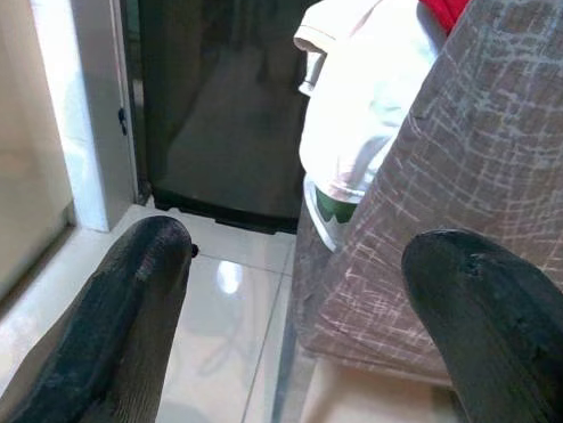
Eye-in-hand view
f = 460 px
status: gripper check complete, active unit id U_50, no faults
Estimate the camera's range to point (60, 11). 31.7 in
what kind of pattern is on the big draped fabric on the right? thin, pale criss-crossing lines
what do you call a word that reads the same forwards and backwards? it's called a palindrome.
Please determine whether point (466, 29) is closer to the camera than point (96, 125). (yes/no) Yes
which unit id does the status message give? U_50
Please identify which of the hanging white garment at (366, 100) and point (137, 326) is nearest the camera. Point (137, 326)
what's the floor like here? it's a shiny, light-coloured tiled floor.
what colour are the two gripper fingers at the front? they're black.
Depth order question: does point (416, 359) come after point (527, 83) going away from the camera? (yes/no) Yes
